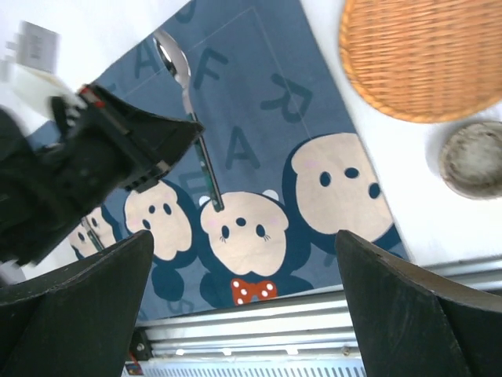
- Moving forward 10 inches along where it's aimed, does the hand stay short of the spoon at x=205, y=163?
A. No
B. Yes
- A.
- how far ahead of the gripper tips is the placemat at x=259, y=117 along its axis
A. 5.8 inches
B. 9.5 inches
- B.
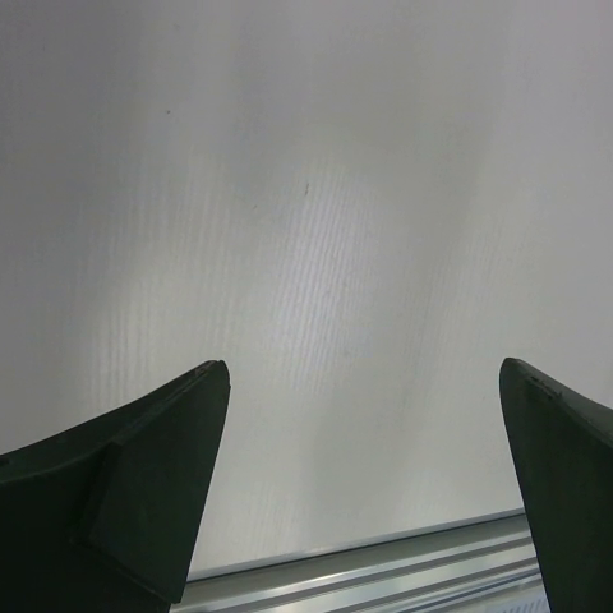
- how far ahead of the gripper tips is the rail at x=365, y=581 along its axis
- 0.5 inches
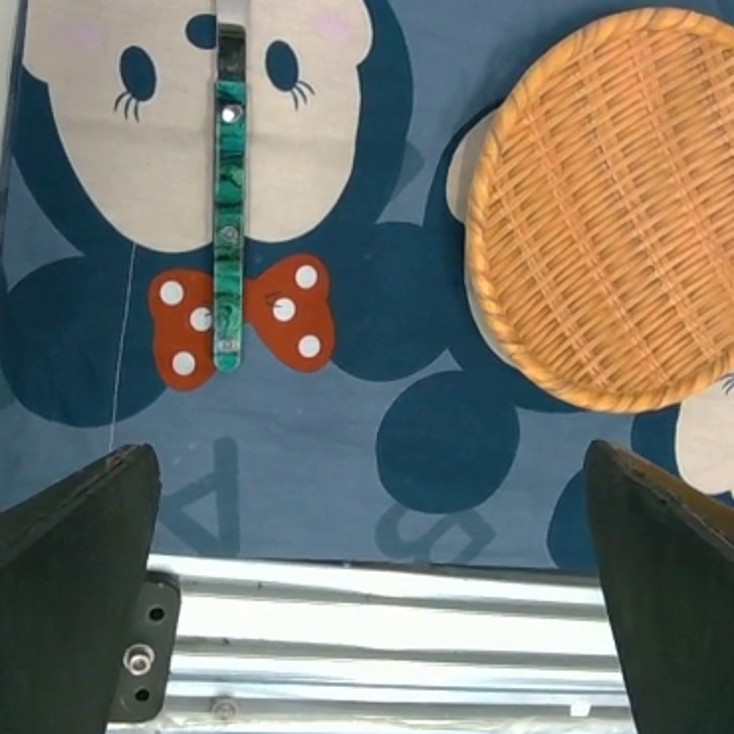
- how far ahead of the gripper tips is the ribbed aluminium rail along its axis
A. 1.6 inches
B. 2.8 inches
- B.
